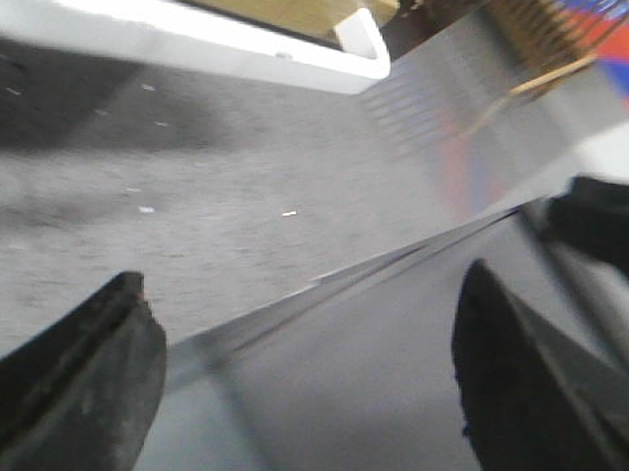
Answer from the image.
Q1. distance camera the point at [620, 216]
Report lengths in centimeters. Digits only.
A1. 41.0

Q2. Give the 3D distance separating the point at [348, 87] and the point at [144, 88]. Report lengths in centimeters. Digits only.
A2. 19.8

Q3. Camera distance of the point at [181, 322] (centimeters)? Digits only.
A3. 31.3

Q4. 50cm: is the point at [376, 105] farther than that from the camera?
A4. yes

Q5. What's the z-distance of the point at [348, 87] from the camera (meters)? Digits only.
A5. 0.210

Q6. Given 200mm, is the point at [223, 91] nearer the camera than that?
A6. no

